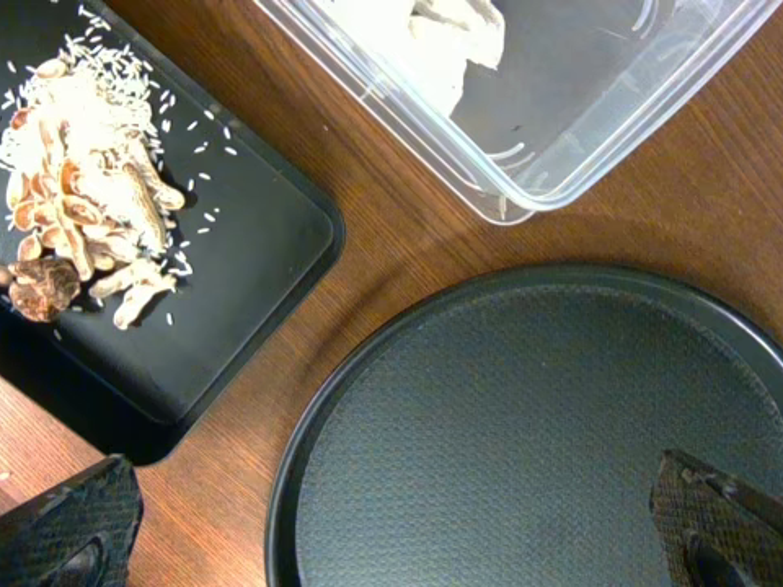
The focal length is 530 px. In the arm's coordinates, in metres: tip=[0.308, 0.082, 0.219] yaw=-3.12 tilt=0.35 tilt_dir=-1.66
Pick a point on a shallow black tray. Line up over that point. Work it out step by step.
Shallow black tray: pixel (129, 383)
Spot straight below the gripper: (385, 310)
Gap right in the picture ≈ -0.156 m
Gap up in the picture ≈ -0.046 m
Picture right, in the arm's axes = (cos(yaw), sin(yaw)) = (cos(-3.12), sin(-3.12)) = (-1.000, -0.022)
Picture up, in the arm's axes = (-sin(yaw), cos(yaw)) = (0.022, -1.000)
Move = gap right × picture right + gap up × picture up = -0.156 × (-1.000, -0.022) + (-0.046) × (0.022, -1.000) = (0.155, 0.049) m
New position = tip + move = (0.308, 0.082) + (0.155, 0.049) = (0.463, 0.131) m
Length of the move = √(0.155² + 0.049²) = 0.163 m
Lined up to begin with (within 0.02 m)? 0.163 ≥ 0.02, so no
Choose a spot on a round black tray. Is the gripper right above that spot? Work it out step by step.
Round black tray: pixel (491, 423)
Spot straight below the gripper: (385, 310)
Gap right in the picture ≈ 0.066 m
Gap up in the picture ≈ -0.071 m
Picture right, in the arm's axes = (cos(yaw), sin(yaw)) = (cos(-3.12), sin(-3.12)) = (-1.000, -0.022)
Picture up, in the arm's axes = (-sin(yaw), cos(yaw)) = (0.022, -1.000)
Move = gap right × picture right + gap up × picture up = 0.066 × (-1.000, -0.022) + (-0.071) × (0.022, -1.000) = (-0.068, 0.070) m
New position = tip + move = (0.308, 0.082) + (-0.068, 0.070) = (0.240, 0.152) m
Length of the move = √((-0.068)² + 0.070²) = 0.098 m
Lined up (within 0.02 m)? 0.098 ≥ 0.02, so no
